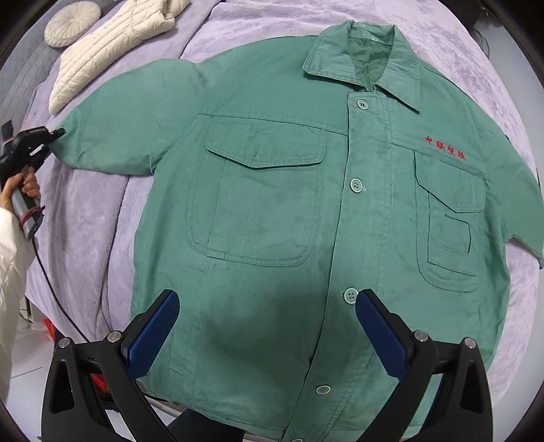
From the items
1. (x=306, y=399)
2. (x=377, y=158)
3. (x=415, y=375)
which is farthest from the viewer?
(x=377, y=158)

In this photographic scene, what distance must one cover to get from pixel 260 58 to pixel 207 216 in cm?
22.9

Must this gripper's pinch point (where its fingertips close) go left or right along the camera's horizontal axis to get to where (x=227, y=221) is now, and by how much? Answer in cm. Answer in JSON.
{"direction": "left", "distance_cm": 3.9}

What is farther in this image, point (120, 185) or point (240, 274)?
point (120, 185)

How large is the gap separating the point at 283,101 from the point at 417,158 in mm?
171

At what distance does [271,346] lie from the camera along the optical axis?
172 millimetres

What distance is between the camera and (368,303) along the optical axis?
0.095 metres

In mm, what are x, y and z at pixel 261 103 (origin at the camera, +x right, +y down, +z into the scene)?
(-6, -147, 211)

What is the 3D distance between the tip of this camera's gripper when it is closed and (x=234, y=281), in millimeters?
68

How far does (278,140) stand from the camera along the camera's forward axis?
205 mm

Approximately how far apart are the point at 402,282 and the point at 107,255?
354 mm

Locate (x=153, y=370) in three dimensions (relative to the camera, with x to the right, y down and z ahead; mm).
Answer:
(-140, 175, 185)

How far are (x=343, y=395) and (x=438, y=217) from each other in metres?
0.219

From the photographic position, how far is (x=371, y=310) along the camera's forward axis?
9.1 centimetres

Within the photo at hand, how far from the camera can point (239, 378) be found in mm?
171

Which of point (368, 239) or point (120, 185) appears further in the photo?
point (120, 185)

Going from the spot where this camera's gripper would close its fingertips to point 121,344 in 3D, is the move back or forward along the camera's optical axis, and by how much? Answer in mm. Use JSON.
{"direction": "back", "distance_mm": 68}

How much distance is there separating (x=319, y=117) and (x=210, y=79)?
157 mm

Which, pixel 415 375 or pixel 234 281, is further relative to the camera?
pixel 234 281

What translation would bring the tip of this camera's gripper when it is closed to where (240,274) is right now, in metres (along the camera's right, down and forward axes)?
(-0.026, 0.005, 0.060)

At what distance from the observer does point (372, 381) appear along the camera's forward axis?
152mm

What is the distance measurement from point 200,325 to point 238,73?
306 mm

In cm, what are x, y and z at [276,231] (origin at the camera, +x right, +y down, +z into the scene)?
(0.9, 0.2, 19.3)

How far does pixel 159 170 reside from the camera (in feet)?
0.694

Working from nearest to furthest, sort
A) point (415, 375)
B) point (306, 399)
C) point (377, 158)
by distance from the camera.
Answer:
point (415, 375), point (306, 399), point (377, 158)

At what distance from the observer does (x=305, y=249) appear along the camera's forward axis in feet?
0.615

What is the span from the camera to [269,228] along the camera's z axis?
0.194m
